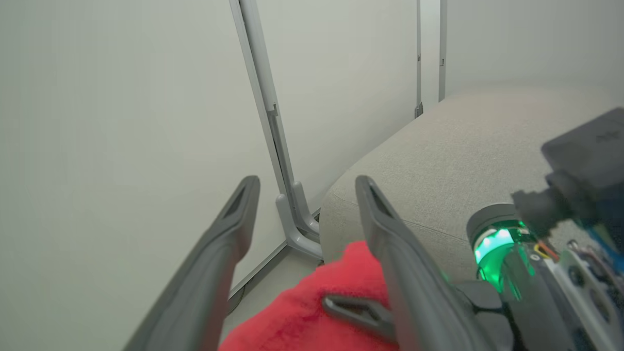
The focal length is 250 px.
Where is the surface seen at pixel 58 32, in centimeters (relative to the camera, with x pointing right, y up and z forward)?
(-39.1, 22.0, 35.9)

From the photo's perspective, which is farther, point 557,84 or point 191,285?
point 557,84

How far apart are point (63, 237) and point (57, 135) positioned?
0.560 ft

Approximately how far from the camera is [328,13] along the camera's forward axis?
0.78 meters

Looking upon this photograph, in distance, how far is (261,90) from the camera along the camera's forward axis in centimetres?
67.0

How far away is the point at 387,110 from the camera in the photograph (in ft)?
3.85

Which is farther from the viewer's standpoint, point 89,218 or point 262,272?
point 262,272

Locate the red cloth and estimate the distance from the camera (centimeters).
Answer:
[305,317], 12.1 centimeters

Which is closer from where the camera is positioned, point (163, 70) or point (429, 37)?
point (163, 70)

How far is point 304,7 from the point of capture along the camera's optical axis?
0.71m

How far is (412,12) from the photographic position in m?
1.17

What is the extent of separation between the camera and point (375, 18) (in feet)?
3.16

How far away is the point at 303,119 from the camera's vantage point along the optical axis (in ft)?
2.62

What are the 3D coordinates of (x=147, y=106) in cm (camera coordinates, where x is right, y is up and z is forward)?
(-31.3, 13.2, 47.3)

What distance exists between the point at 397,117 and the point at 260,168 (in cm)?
85.3

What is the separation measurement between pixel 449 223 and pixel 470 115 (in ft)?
1.53

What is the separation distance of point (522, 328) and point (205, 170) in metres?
0.59

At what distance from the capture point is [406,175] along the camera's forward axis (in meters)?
0.51
